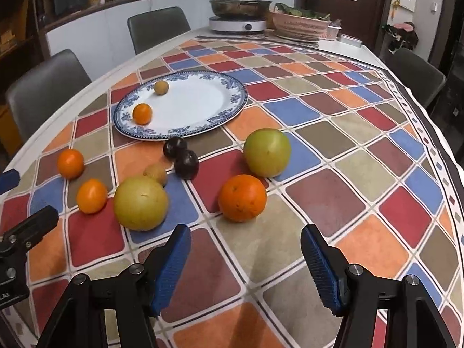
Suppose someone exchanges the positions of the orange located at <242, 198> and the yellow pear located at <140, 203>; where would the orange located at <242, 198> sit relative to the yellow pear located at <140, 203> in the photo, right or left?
left

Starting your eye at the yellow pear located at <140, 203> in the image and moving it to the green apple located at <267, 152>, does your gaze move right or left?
right

